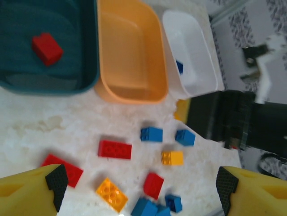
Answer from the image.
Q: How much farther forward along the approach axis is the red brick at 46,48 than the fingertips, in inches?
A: About 9.6 in.
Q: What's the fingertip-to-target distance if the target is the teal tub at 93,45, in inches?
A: About 11.5 in.
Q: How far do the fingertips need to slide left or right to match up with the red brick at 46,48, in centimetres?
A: 16.3 cm left.
